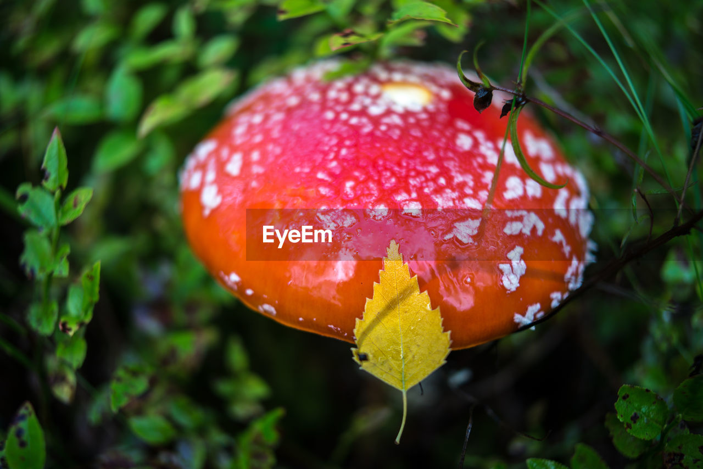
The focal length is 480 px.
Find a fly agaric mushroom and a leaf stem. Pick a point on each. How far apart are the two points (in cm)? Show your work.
Fly agaric mushroom: at (384, 197), depth ≈ 13.4 cm
Leaf stem: at (403, 416), depth ≈ 12.0 cm
Difference in the image plane ≈ 5.6 cm
Depth difference = 13.4 - 12.0 = 1.4 cm
Total distance = √(difference in the image plane² + depth difference²) = √(5.6² + 1.4²) = 5.8 cm
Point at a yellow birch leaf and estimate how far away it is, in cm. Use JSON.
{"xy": [399, 330], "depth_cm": 12.7}
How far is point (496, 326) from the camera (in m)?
0.133
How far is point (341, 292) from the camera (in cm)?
12.9
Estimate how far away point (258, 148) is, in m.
0.154
